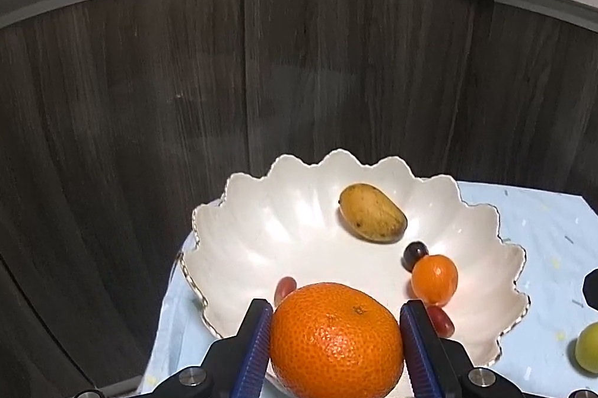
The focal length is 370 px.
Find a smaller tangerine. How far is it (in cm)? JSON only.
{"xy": [434, 279], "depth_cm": 29.3}
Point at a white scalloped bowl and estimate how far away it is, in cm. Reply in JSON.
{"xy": [276, 226], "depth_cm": 36.5}
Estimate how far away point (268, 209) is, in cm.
36.4
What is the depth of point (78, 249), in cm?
41.1
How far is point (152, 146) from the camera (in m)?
0.410
